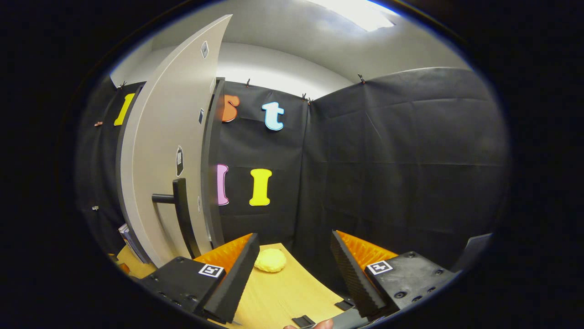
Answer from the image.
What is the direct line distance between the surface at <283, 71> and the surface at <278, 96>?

0.380 meters.

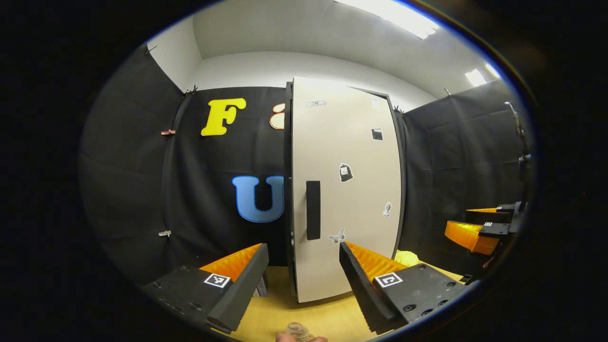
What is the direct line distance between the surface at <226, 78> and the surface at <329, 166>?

1.196 meters.

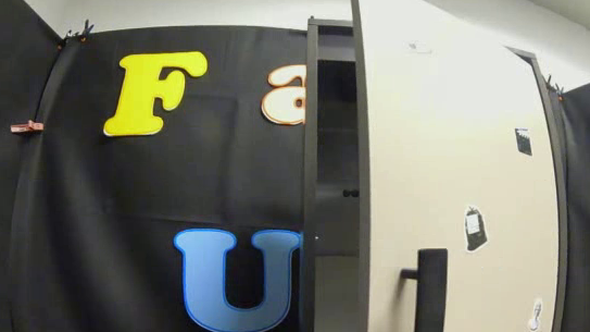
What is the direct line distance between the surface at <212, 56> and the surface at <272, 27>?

0.221 meters.

